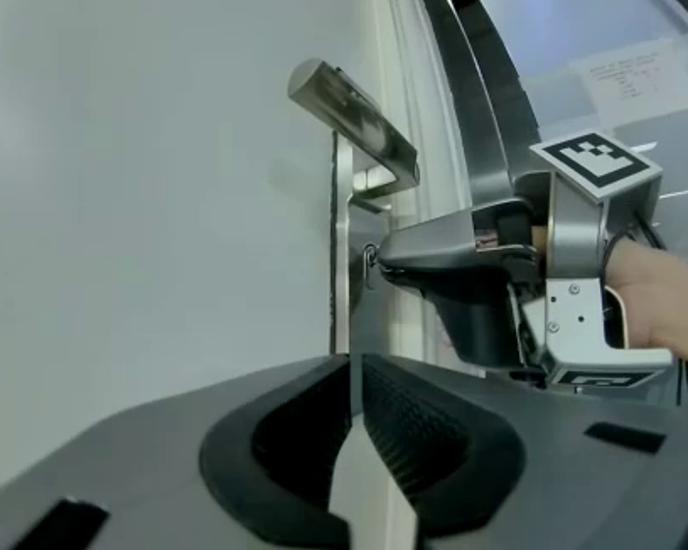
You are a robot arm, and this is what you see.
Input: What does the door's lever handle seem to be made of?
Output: It seems to be made of shiny metal.
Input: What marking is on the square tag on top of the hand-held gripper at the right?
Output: A black and white blocky pattern
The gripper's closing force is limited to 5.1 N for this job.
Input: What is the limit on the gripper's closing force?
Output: 5.1 N
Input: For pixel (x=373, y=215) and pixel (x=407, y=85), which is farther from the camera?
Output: pixel (x=407, y=85)
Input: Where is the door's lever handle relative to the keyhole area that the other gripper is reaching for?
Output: The lever handle is above the keyhole area on the same metal plate.
